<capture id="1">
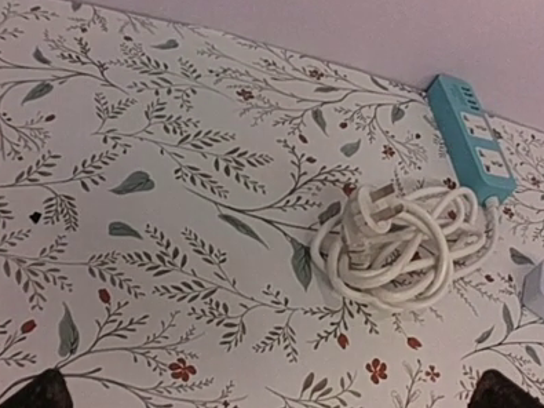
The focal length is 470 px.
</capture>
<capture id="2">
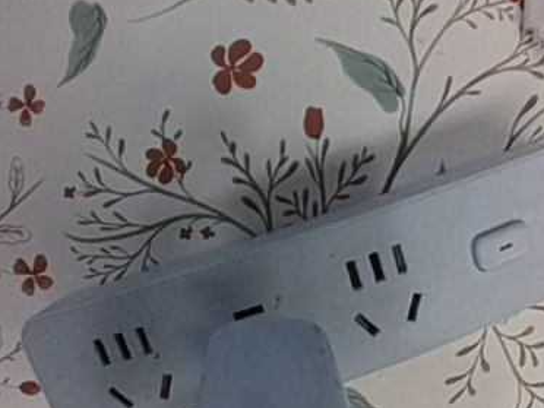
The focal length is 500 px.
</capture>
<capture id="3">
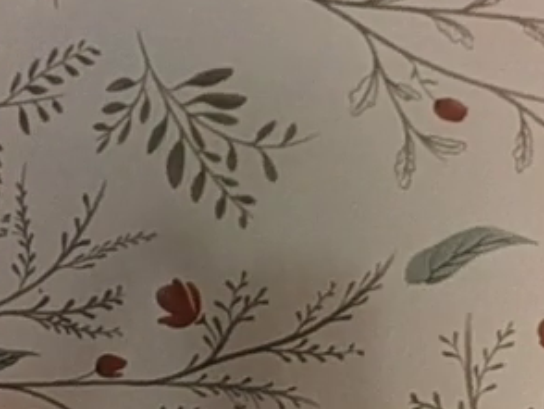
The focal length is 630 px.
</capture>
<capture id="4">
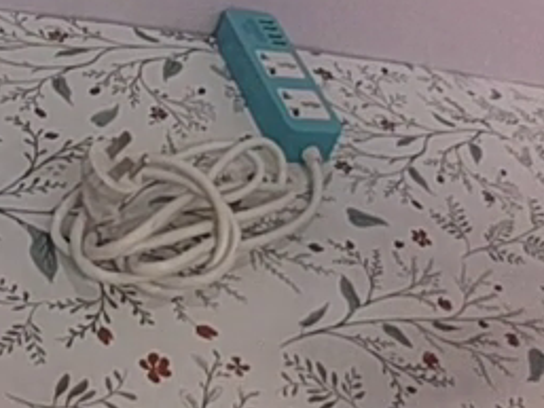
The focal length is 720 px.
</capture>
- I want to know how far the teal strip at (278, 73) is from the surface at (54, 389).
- The vector from the teal strip at (278, 73) to the surface at (54, 389) has a length of 31.3 cm.
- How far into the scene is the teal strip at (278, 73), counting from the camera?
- In camera coordinates, the teal strip at (278, 73) has a depth of 55.3 cm.
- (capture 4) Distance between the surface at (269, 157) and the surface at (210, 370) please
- The direct distance between the surface at (269, 157) and the surface at (210, 370) works out to 18.5 cm.
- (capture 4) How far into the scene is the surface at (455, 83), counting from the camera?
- The picture puts the surface at (455, 83) at a depth of 72.6 cm.
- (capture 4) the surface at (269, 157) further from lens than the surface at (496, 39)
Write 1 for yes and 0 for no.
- 0
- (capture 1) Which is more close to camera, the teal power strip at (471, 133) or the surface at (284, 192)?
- The nearer to the camera, of the teal power strip at (471, 133) and the surface at (284, 192), is the surface at (284, 192).
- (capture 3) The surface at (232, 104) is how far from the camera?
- Relative to the camera, the surface at (232, 104) sits at a depth of 15.1 cm.
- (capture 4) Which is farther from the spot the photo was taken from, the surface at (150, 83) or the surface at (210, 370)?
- Out of the surface at (150, 83) and the surface at (210, 370), the one further from the camera is the surface at (150, 83).
